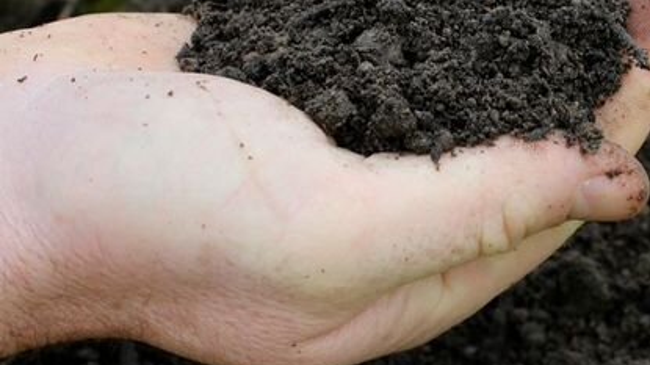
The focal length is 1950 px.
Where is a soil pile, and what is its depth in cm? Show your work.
Location: (422, 43)
Edges: (196, 33), (644, 58)
Size in the image = √((644 - 196)² + (58 - 33)²) = 449 px
Actual size ≈ 10.5 cm
Depth = focal length · actual size / size in the image = 1950 · 10.5 / 449 = 45.6 cm
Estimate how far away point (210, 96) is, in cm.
42.7
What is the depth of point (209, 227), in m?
0.412
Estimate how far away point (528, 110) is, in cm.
43.4
